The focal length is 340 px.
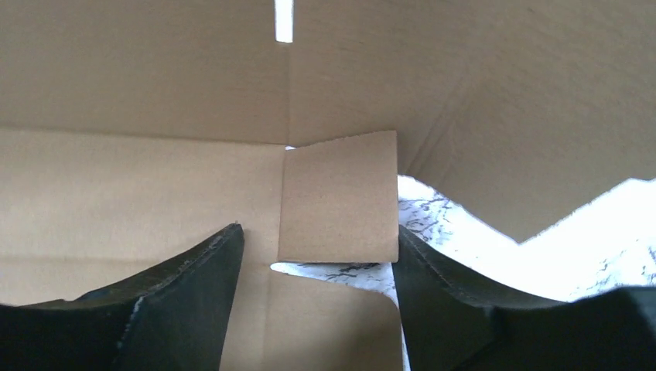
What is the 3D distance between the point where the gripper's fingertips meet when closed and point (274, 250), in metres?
0.02

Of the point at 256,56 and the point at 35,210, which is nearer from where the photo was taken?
the point at 256,56

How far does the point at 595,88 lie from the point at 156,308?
0.13 meters

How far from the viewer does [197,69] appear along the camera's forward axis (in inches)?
4.68

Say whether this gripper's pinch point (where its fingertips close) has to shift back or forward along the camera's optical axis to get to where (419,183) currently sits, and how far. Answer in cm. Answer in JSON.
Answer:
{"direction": "forward", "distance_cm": 3.1}

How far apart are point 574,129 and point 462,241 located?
0.264ft

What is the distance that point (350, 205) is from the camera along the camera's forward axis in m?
0.14

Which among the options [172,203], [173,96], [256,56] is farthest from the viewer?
[172,203]

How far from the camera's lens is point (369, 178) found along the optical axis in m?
0.14

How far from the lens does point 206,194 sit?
0.16 meters

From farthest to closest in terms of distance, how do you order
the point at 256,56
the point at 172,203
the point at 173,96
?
the point at 172,203
the point at 173,96
the point at 256,56

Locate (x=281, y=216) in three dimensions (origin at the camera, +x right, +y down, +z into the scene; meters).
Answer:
(-0.023, 0.013, 0.157)

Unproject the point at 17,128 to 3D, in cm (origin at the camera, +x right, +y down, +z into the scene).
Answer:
(-14.7, -2.8, 15.5)

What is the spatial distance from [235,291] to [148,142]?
0.280ft

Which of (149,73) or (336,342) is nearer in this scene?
(149,73)

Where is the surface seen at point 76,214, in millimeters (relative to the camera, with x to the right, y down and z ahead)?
(-114, 11, 148)

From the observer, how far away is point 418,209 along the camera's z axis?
17.5 cm

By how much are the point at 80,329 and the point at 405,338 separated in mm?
98

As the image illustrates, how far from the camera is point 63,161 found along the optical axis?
15.4 cm

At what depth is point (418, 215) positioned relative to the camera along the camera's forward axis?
17.4 cm

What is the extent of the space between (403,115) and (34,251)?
0.539 ft

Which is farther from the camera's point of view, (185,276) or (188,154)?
(188,154)

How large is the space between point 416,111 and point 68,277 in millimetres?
158

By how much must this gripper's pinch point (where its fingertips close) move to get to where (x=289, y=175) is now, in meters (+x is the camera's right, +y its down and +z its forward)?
(-0.013, -0.025, 0.012)

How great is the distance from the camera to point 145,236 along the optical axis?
0.488 ft

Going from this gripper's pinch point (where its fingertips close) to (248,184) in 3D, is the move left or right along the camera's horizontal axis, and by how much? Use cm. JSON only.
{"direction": "left", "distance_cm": 3.3}

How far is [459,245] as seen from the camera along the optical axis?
0.17 meters
